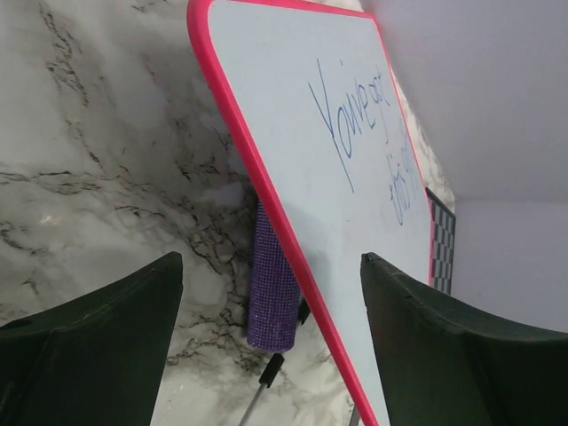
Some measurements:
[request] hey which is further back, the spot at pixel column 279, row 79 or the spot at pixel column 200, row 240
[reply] spot at pixel column 200, row 240
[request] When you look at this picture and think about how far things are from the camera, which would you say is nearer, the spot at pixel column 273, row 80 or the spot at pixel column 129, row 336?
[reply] spot at pixel column 129, row 336
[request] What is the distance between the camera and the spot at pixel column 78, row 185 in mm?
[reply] 164
